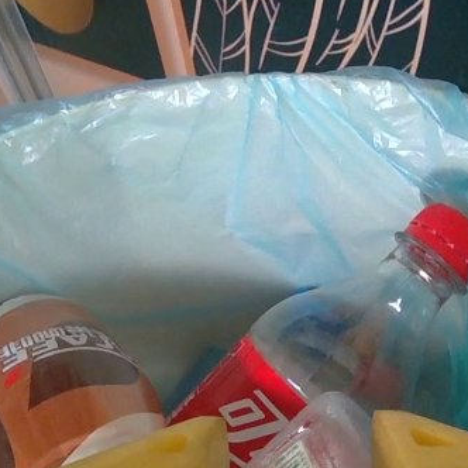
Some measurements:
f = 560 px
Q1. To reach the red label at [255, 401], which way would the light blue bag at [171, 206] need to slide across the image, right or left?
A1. Right

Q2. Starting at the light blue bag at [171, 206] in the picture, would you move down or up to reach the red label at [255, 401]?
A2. Down

